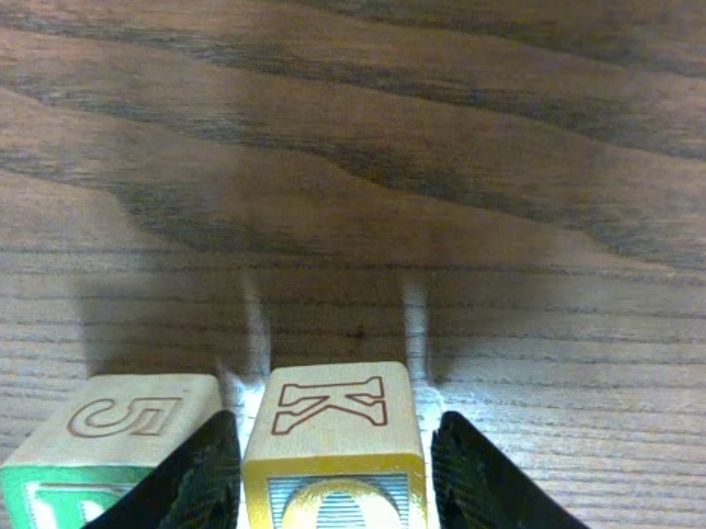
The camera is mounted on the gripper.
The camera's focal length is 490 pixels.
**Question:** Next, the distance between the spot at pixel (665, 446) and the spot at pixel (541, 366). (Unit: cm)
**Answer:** Approx. 3.5 cm.

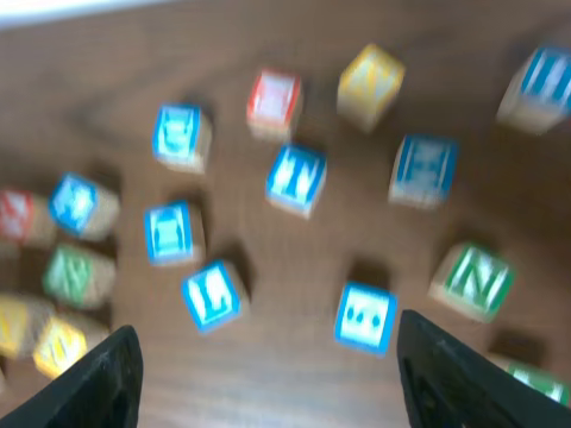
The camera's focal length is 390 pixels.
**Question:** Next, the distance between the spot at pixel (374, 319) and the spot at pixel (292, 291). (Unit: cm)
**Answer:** Approx. 6.0 cm.

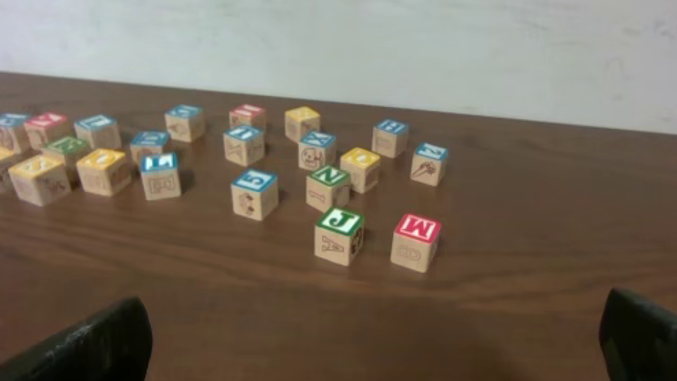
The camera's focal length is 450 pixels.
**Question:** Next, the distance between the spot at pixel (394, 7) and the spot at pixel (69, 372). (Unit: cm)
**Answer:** Approx. 54.7 cm.

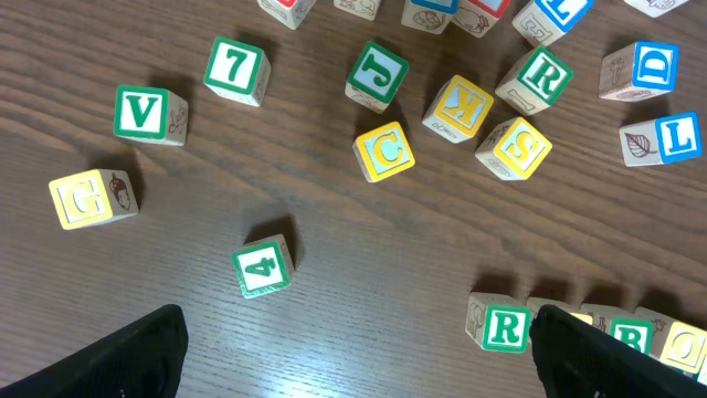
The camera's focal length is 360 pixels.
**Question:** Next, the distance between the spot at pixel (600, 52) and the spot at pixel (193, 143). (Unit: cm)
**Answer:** Approx. 30.1 cm.

